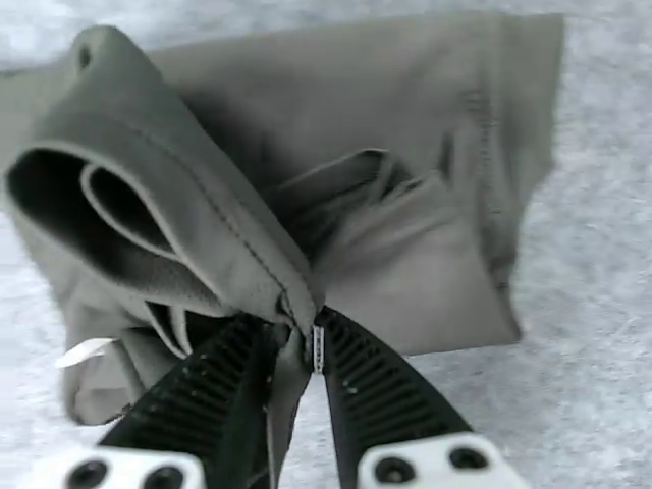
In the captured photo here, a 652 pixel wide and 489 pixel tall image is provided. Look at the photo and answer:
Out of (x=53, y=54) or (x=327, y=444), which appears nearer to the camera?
(x=53, y=54)

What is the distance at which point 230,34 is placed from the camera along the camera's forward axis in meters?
0.171

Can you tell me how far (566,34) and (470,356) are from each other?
137 millimetres

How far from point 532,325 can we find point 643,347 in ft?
0.179

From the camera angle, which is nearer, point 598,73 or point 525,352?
point 598,73

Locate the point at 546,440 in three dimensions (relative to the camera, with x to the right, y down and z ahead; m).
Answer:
(0.116, 0.101, 0.233)

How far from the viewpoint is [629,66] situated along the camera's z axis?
16.7 cm

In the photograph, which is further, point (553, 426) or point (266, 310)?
point (553, 426)

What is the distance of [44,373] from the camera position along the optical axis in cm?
22.3

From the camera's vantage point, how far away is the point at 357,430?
85mm

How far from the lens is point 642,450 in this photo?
0.778ft

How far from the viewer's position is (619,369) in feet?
0.711

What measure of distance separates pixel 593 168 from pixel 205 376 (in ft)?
0.542

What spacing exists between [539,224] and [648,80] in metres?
0.064

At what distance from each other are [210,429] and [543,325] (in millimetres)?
172

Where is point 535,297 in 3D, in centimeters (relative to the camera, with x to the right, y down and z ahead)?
(9.6, 2.6, 20.3)

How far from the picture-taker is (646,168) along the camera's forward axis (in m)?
0.181

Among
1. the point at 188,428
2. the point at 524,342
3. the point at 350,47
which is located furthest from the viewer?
the point at 524,342

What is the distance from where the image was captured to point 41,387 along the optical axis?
22.6 cm

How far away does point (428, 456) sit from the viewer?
74 mm

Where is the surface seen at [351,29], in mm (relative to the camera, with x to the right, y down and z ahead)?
(13, -76, 167)

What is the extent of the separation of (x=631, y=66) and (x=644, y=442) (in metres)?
0.188

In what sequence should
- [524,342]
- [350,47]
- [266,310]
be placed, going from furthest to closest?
[524,342] → [350,47] → [266,310]
